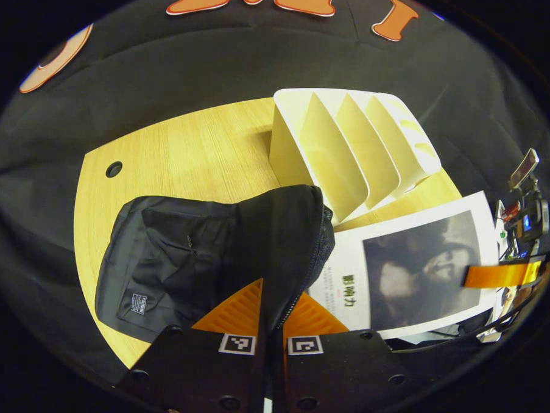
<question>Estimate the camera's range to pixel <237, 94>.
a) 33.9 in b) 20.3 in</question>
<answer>b</answer>
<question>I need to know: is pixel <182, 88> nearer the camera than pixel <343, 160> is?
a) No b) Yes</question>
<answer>a</answer>
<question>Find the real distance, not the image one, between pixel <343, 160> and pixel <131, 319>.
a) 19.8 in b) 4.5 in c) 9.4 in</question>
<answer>a</answer>
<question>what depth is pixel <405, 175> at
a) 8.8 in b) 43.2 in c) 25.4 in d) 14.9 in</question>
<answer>d</answer>
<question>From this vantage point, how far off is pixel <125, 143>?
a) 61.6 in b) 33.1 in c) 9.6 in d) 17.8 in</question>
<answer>d</answer>
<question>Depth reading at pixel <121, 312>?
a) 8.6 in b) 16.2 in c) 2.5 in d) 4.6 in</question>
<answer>a</answer>
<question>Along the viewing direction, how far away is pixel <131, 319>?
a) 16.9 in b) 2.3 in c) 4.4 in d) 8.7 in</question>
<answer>d</answer>
